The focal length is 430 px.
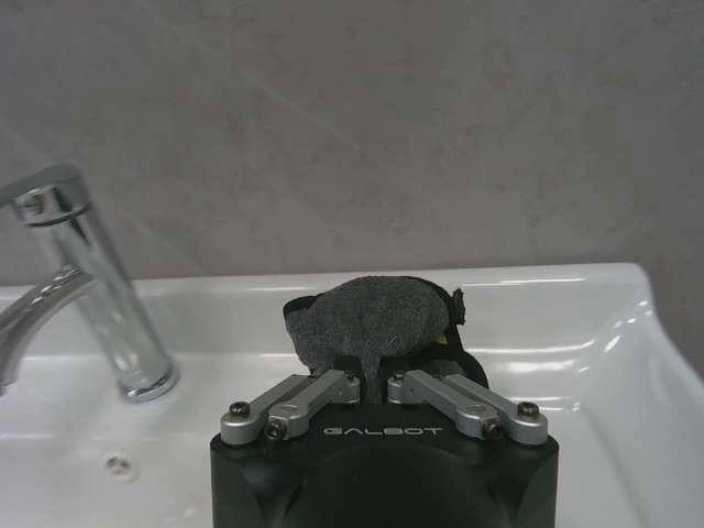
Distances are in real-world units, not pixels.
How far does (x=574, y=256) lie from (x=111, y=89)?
0.379 metres

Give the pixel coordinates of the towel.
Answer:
[375,311]

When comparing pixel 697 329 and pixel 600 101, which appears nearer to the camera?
pixel 600 101

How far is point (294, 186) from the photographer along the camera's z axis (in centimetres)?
33.7

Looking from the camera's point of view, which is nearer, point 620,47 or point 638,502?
point 638,502

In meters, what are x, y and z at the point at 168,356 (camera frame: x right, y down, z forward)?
(-0.161, 0.082, 0.390)

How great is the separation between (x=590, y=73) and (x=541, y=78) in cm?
3.1

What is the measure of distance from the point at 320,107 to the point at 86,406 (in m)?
0.312

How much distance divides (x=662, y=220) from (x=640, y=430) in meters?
0.162

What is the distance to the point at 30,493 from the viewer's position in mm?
337

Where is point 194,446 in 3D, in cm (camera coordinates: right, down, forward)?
(-11.2, 13.2, 31.6)

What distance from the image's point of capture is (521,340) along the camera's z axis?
0.341 m

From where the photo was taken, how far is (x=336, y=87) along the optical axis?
11.78 inches

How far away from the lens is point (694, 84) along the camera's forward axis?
278mm

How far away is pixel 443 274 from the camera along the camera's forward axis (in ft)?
1.165

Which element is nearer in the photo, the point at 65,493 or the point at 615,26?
the point at 615,26

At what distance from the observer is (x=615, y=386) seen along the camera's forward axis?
0.290m

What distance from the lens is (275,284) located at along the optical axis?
0.367 m
